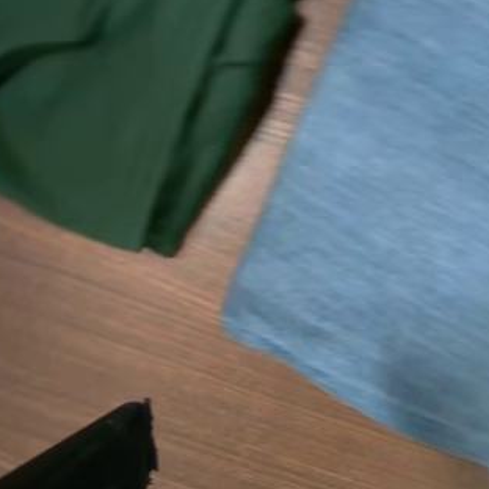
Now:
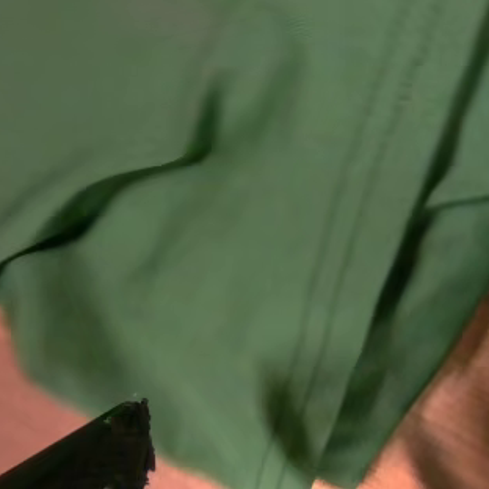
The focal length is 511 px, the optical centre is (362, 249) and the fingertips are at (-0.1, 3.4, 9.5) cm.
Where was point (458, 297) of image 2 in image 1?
[227, 115]
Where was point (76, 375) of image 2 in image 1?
out of view
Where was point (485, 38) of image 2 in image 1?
out of view
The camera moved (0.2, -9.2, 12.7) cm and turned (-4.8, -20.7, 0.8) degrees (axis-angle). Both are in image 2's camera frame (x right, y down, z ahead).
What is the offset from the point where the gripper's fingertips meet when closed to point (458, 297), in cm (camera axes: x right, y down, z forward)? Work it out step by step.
Match in image 1: (227, 115)
Lens distortion: small
Without the rotation = (227, 115) rotated by (4.8, 20.7, -0.8) degrees = (412, 73)
Parallax in y = 73 - 297 = -224 px
Pixels from centre = 73 - 249 = -176 px
Depth = (focal length * move down - pixels from centre * move ahead) / parallax = (511 * (-9.2) - (-176) * 12.7) / (-224) = (-4701.2 - (-2235.2)) / (-224) = -2466 / (-224) = 11.0 cm
Right of the camera = (x - centre x) * depth / focal length = (458 - 362) * 11.0 / 511 = 2.1 cm
Down from the camera = (y - centre y) * depth / focal length = (297 - 249) * 11.0 / 511 = 1.0 cm
From the fingertips = (right, down, depth) - fingertips = (2.1, 1.0, 11.0) - (-0.1, 3.4, 9.5) = (2.2, -2.4, 1.5) cm
Is that point where the fingertips would close? no
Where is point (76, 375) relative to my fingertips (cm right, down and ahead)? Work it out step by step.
Match in image 1: out of view, so can't triangulate
Depth ~ 14.2 cm
Right of the camera ~ -8.1 cm
Down from the camera ~ 3.6 cm
From the fingertips = (right, down, depth) - fingertips = (-8.1, 3.6, 14.2) - (-0.1, 3.4, 9.5) = (-8.0, 0.2, 4.7) cm
Is that point where the fingertips would close? no
